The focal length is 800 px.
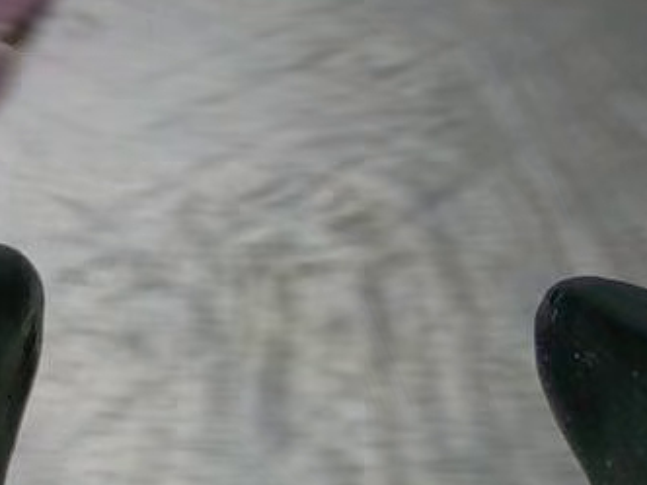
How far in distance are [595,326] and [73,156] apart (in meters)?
0.732

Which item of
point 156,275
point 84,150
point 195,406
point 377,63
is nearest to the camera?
point 195,406

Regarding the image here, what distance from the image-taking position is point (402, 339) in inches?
22.56

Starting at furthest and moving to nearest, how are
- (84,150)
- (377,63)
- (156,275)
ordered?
(377,63), (84,150), (156,275)

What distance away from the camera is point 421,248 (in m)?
0.662

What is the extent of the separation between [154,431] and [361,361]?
15.1 centimetres

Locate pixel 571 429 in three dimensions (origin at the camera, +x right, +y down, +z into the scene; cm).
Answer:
(3.0, 2.3, 9.8)

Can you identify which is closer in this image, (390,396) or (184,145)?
(390,396)

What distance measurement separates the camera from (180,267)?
62.8 centimetres

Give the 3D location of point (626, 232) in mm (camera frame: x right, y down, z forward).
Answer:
(253, -7, 694)

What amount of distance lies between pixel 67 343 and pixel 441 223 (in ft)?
1.075

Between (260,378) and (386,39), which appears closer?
(260,378)

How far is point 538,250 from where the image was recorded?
667mm

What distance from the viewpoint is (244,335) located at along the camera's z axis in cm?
56.9

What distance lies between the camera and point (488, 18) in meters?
1.072

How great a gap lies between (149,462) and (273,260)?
0.215 m

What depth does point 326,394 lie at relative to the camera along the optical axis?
1.732ft

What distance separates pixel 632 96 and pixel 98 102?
1.924 feet

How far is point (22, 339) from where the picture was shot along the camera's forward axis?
0.300ft

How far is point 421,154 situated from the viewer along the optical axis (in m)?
0.785

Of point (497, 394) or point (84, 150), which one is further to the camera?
point (84, 150)

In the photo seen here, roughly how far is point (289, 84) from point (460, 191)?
267 millimetres

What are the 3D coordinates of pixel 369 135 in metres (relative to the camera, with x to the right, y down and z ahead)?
(0.044, -0.107, 0.810)
